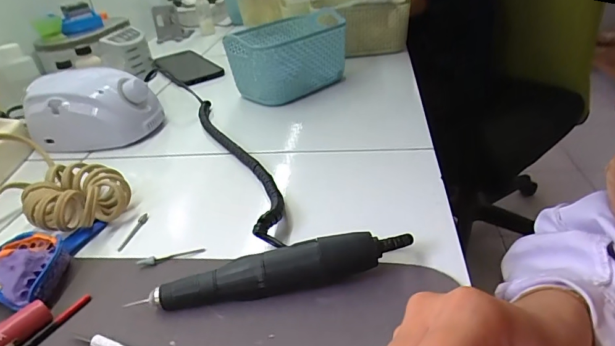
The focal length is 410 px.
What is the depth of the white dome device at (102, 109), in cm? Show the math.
Opposite edges: (23, 116), (159, 102)
True size ~ 16.8 cm
Size in pixels = sqrt((159 - 23)**2 + (116 - 102)**2) = 137 px
Distance from the camera = focal length * true size / size in pixels = 410 * 16.8 / 137 = 50.3 cm
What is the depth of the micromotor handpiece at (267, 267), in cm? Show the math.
Opposite edges: (122, 307), (413, 236)
True size ~ 19.6 cm
Size in pixels = sqrt((413 - 122)**2 + (307 - 236)**2) = 300 px
Distance from the camera = focal length * true size / size in pixels = 410 * 19.6 / 300 = 26.8 cm
